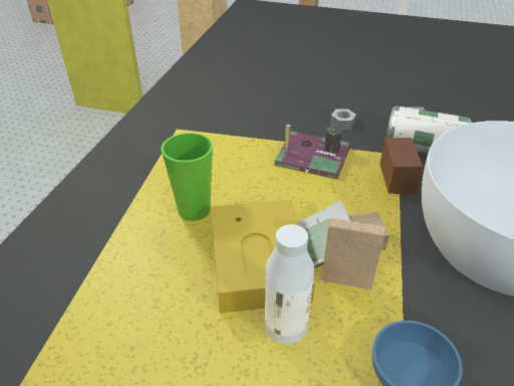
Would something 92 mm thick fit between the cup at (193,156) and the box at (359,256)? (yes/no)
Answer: yes
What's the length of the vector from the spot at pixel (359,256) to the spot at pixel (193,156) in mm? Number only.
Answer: 264
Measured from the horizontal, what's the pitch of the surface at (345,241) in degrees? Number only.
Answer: 90
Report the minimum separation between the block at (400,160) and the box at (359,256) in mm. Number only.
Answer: 173
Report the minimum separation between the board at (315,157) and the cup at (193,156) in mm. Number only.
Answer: 132
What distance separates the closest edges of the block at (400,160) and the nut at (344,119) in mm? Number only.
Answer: 106
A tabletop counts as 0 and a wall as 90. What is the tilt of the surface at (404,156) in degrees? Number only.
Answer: 0
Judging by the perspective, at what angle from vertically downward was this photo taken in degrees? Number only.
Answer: 50
